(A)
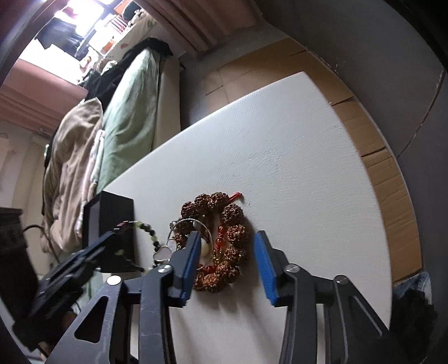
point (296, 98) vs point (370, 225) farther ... Point (296, 98).
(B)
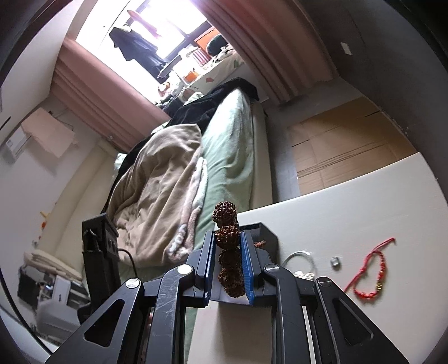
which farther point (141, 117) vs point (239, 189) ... Point (141, 117).
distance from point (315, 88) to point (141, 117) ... 1.804 metres.
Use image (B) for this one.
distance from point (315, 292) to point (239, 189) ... 0.501 metres.
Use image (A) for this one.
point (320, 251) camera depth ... 0.110 metres.
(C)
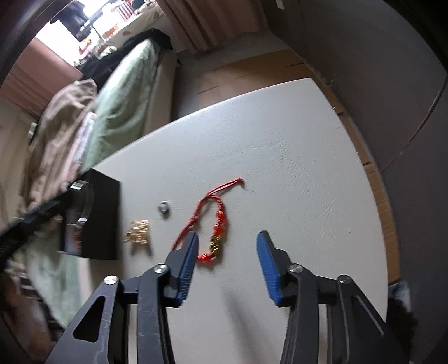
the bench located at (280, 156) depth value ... 0.149 metres.
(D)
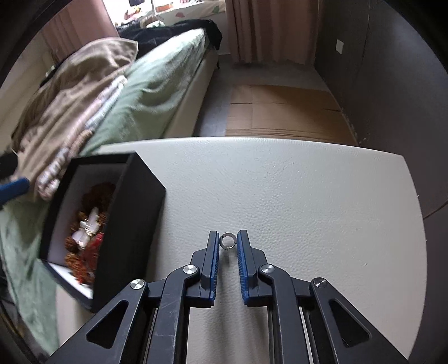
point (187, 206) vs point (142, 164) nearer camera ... Point (142, 164).
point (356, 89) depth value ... 0.583 metres.
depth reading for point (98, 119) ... 0.256 metres.
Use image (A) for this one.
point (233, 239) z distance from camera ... 0.133 metres.
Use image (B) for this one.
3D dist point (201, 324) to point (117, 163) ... 1.234 metres.
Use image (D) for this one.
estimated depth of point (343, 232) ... 0.118 metres.
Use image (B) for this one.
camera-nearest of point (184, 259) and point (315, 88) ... Point (184, 259).
